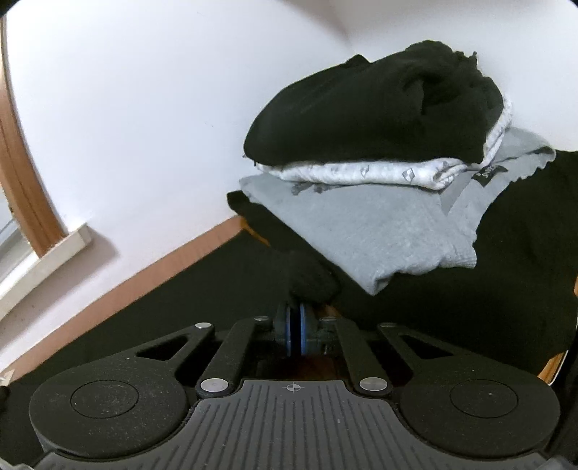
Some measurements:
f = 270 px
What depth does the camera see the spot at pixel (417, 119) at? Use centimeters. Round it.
16

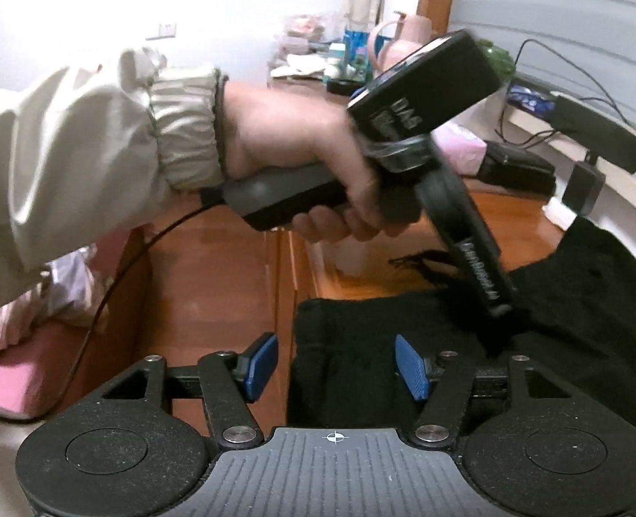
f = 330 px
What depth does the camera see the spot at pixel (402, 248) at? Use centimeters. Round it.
28

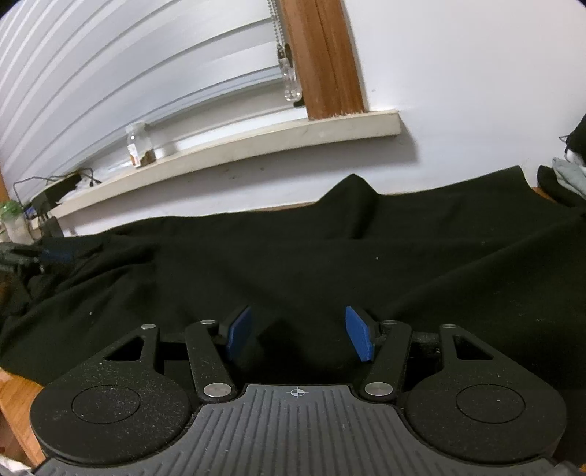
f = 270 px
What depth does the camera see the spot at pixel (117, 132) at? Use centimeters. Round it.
45

